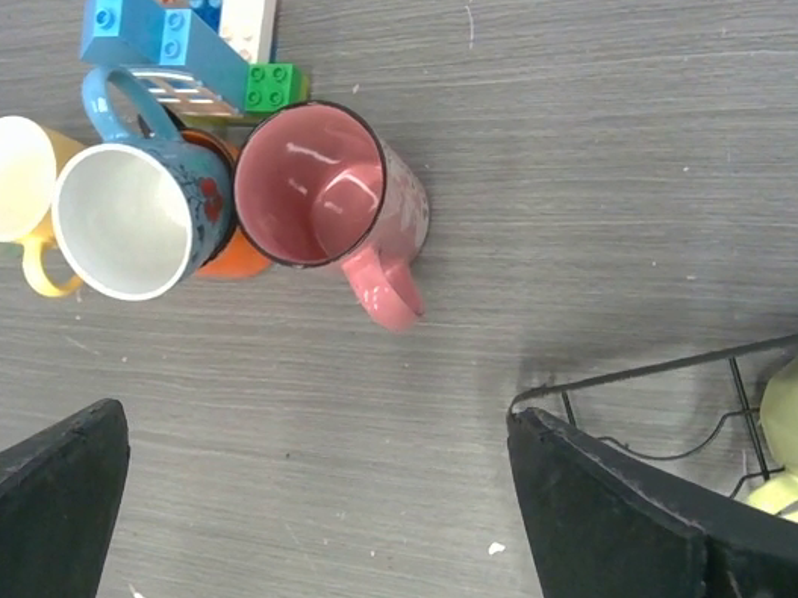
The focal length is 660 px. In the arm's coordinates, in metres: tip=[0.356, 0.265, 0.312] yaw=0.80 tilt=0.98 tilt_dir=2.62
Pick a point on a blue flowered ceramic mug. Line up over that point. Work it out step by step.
Blue flowered ceramic mug: pixel (143, 214)
Going straight down, the gripper lands at: (481, 397)
Error right in the picture: about -0.162 m
Error up in the picture: about 0.102 m
Picture right, in the arm's axes = (cos(yaw), sin(yaw)) = (cos(0.80), sin(0.80)) = (0.697, 0.717)
Picture up, in the arm's axes = (-sin(yaw), cos(yaw)) = (-0.717, 0.697)
Move = error right * picture right + error up * picture up = -0.162 * (0.697, 0.717) + 0.102 * (-0.717, 0.697) = (-0.186, -0.045) m
Goal = tip + move = (0.356, 0.265) + (-0.186, -0.045) = (0.170, 0.220) m
Distance to move = sqrt((-0.186)^2 + (-0.045)^2) = 0.191 m
Lined up before moving (within 0.02 m)? 0.191 >= 0.02, so no
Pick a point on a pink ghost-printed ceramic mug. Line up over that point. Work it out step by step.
Pink ghost-printed ceramic mug: pixel (330, 194)
Going straight down, the gripper lands at: (481, 397)
Error right in the picture: about -0.095 m
Error up in the picture: about 0.136 m
Picture right, in the arm's axes = (cos(yaw), sin(yaw)) = (cos(0.80), sin(0.80)) = (0.697, 0.717)
Picture up, in the arm's axes = (-sin(yaw), cos(yaw)) = (-0.717, 0.697)
Move = error right * picture right + error up * picture up = -0.095 * (0.697, 0.717) + 0.136 * (-0.717, 0.697) = (-0.164, 0.027) m
Goal = tip + move = (0.356, 0.265) + (-0.164, 0.027) = (0.192, 0.292) m
Distance to move = sqrt((-0.164)^2 + 0.027^2) = 0.166 m
Lined up before moving (within 0.02 m)? 0.166 >= 0.02, so no
